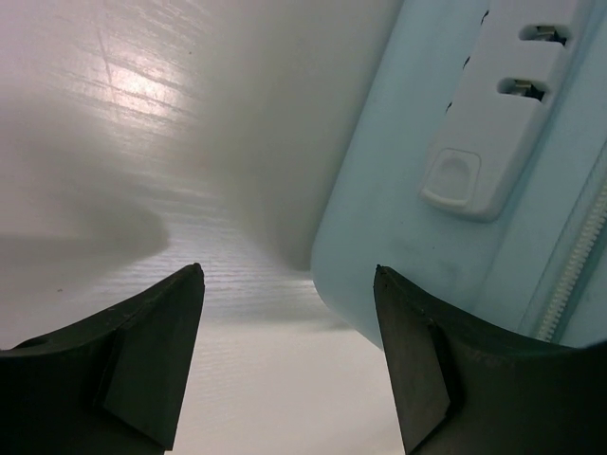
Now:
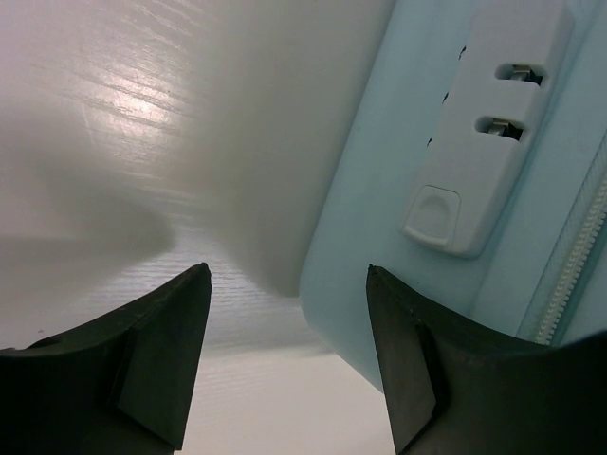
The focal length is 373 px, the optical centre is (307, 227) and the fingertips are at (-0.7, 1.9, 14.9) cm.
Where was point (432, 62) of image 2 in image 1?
[450, 29]
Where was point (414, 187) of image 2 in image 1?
[433, 150]
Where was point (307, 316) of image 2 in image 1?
[320, 291]
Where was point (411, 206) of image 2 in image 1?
[429, 169]
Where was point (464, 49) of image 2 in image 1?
[486, 14]
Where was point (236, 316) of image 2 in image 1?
[246, 289]
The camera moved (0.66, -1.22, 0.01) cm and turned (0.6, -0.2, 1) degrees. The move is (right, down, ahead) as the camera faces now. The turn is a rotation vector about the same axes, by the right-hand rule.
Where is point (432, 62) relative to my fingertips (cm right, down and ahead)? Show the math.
In image 1: (450, 29)
Lens distortion: small
Corrected for the turn = (450, 29) rotated by (-0.6, 0.2, -1) degrees = (447, 31)
Disparity in y = 31 - 62 = -31 px
Pixels from centre = 31 - 227 = -196 px
Depth = (focal length * move down - pixels from centre * move ahead) / disparity = (373 * (-1.22) - (-196) * 0.01) / (-31) = (-455.06 - (-1.96)) / (-31) = -453.1 / (-31) = 14.6 cm
Right of the camera = (x - centre x) * depth / focal length = (432 - 307) * 14.6 / 373 = 4.9 cm
Down from the camera = (y - centre y) * depth / focal length = (62 - 227) * 14.6 / 373 = -6.5 cm
From the fingertips = (right, down, depth) - fingertips = (4.9, -6.5, 14.6) - (-0.7, 1.9, 14.9) = (5.6, -8.4, -0.3) cm
Would closing now pinch that exact spot? no
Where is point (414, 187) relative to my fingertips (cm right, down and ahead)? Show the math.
In image 1: (433, 150)
Lens distortion: small
Corrected for the turn = (433, 150) rotated by (-0.6, 0.2, -1) degrees = (433, 152)
Disparity in y = 152 - 187 = -35 px
Pixels from centre = 152 - 227 = -75 px
Depth = (focal length * move down - pixels from centre * move ahead) / disparity = (373 * (-1.22) - (-75) * 0.01) / (-35) = (-455.06 - (-0.75)) / (-35) = -454.31 / (-35) = 13.0 cm
Right of the camera = (x - centre x) * depth / focal length = (414 - 307) * 13.0 / 373 = 3.7 cm
Down from the camera = (y - centre y) * depth / focal length = (187 - 227) * 13.0 / 373 = -1.4 cm
From the fingertips = (right, down, depth) - fingertips = (3.7, -1.4, 13.0) - (-0.7, 1.9, 14.9) = (4.4, -3.3, -1.9) cm
Would closing now pinch that exact spot? no
